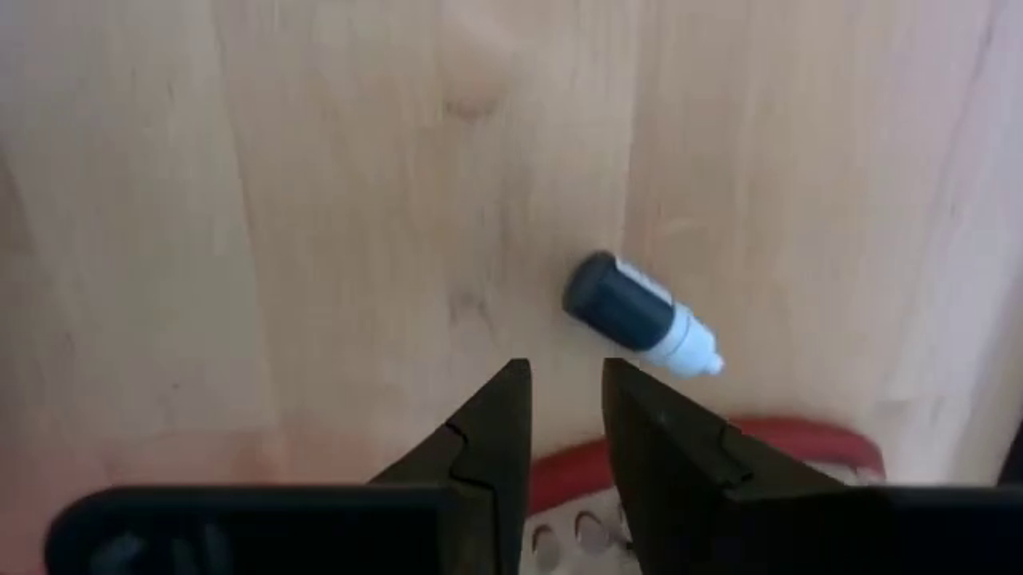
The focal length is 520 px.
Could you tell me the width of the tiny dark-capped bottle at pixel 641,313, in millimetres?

18 mm.

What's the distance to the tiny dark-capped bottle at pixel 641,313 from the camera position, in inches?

5.0 in.

